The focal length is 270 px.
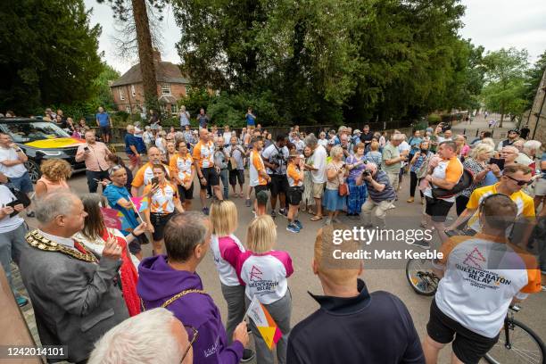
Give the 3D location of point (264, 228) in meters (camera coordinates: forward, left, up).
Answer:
(2.37, 0.08, -0.42)

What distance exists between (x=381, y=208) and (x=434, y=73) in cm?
1970

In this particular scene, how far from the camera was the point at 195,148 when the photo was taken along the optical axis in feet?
21.7

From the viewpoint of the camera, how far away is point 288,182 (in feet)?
19.8

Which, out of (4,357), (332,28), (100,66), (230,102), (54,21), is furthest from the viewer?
(100,66)

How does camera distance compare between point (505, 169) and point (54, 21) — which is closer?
point (505, 169)

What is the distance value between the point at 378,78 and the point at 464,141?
12319 millimetres

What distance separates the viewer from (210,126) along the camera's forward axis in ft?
49.7

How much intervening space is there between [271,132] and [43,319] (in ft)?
44.7

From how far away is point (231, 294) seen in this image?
278cm

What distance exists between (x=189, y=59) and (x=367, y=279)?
16.5 metres

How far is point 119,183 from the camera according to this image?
393 centimetres

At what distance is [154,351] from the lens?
98 cm

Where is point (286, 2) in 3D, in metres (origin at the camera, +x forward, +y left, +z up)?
(12.52, -0.65, 8.42)

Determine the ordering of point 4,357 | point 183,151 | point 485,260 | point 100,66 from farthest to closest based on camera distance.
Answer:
point 100,66, point 183,151, point 485,260, point 4,357

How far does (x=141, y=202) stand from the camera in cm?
376

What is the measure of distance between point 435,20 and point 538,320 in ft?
69.6

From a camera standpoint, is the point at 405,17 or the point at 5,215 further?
the point at 405,17

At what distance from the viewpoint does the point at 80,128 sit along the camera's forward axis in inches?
599

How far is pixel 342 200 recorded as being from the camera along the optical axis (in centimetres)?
609

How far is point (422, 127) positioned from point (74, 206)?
2933 cm

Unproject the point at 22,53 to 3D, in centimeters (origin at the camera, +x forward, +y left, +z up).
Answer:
(1773, 1660, 855)

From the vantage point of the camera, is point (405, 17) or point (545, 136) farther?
point (405, 17)
